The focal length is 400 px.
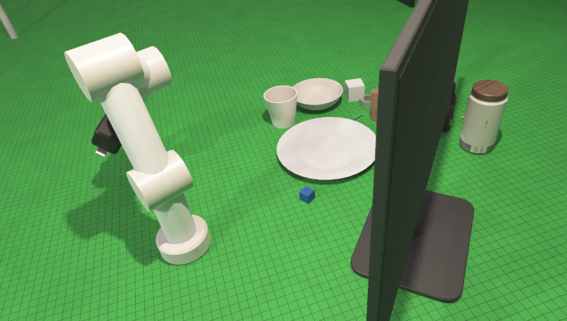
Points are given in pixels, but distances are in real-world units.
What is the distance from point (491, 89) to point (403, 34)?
0.63 meters

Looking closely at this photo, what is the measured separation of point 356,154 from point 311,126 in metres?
0.14

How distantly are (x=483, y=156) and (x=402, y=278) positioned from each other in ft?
1.18

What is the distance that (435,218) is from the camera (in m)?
0.70

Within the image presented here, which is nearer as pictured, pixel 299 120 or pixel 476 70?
pixel 299 120

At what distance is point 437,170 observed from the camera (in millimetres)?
802

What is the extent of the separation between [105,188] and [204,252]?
12.50 inches

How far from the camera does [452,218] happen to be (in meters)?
0.69

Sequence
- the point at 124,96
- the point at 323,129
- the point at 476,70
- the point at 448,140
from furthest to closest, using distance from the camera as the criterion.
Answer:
1. the point at 476,70
2. the point at 323,129
3. the point at 448,140
4. the point at 124,96

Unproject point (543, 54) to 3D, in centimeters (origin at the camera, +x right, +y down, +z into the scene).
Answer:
(72.8, -29.7, 112.0)

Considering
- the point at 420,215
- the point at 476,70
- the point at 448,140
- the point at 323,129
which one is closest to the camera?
the point at 420,215

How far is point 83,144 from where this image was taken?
1.01 meters

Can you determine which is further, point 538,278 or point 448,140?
point 448,140

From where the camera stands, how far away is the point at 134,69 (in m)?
0.53

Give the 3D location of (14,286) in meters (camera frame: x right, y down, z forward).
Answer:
(-0.464, 0.217, 0.689)

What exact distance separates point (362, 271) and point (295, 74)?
70.6 cm

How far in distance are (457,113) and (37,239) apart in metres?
0.94

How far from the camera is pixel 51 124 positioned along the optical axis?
43.56 inches

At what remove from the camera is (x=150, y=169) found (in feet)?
1.92

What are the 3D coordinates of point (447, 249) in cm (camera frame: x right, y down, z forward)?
(26.5, 14.3, 64.4)

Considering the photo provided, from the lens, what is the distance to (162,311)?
24.51 inches

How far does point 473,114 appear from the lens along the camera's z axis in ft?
2.55
